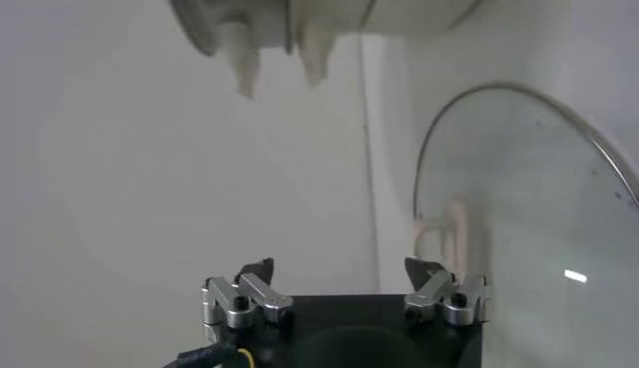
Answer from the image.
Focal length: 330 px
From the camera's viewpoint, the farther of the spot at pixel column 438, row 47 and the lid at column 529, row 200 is the spot at pixel column 438, row 47.
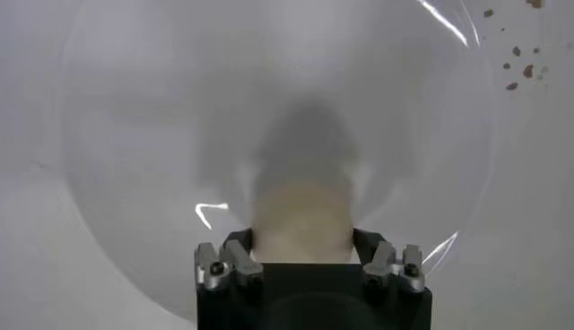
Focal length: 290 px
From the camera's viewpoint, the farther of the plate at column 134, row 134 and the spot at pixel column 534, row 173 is the spot at pixel column 534, row 173.
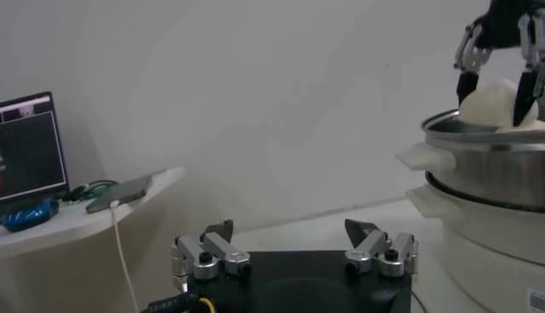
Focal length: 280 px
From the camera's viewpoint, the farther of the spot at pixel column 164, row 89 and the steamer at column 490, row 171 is the spot at pixel column 164, row 89.
